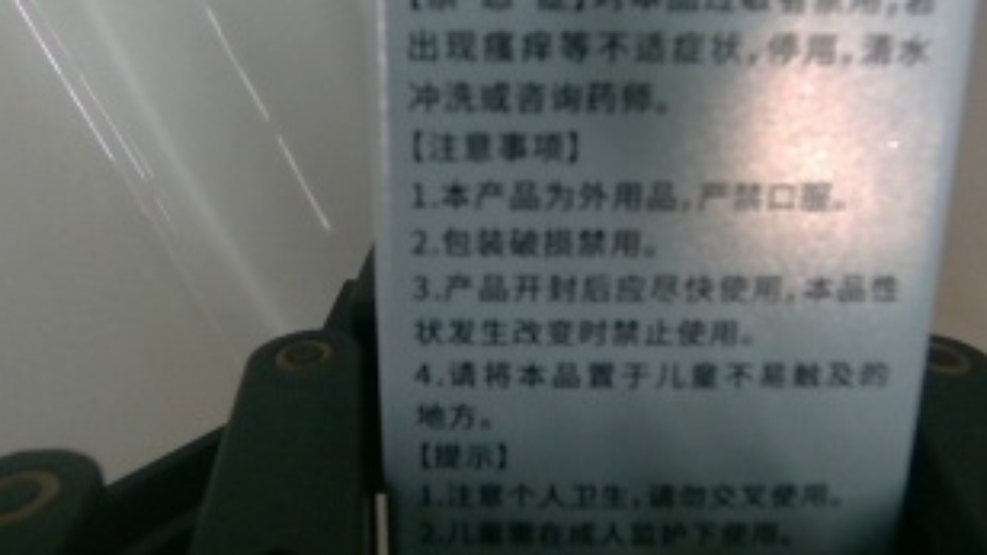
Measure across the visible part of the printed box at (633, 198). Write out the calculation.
Real span ≈ 4.8 cm
Endpoints: (379, 198), (946, 198)
Span in pixels = 946 - 379 = 567 px
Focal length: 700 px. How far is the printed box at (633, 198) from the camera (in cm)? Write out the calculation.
Depth = focal length × real span / span in pixels = 700 × 4.8 / 567 = 5.9 cm
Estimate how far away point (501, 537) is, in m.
0.066
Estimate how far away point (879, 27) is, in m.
0.055
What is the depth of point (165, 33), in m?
0.144
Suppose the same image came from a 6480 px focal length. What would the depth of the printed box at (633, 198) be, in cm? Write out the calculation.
Depth = focal length × real span / span in pixels = 6480 × 4.8 / 567 = 54.9 cm
